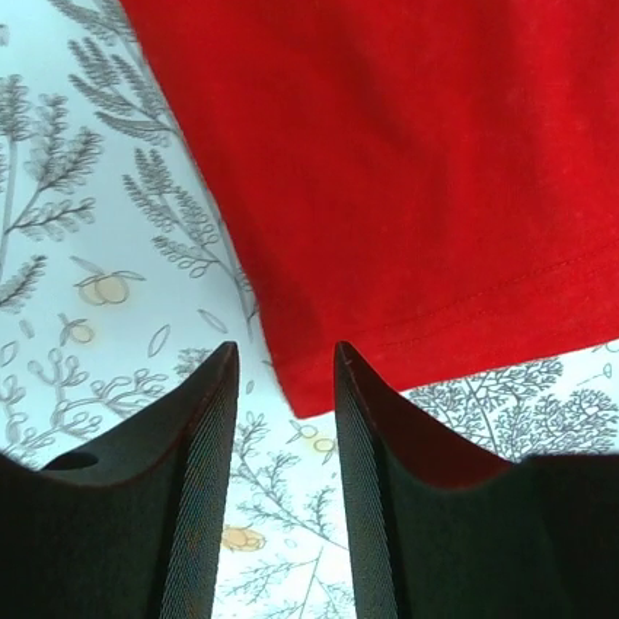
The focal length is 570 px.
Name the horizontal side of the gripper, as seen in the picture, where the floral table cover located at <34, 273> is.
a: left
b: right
a
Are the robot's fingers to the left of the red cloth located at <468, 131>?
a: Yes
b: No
a
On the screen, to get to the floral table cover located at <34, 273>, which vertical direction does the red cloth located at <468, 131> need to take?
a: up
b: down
b
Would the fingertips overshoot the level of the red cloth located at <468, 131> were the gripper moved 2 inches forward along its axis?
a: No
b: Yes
b
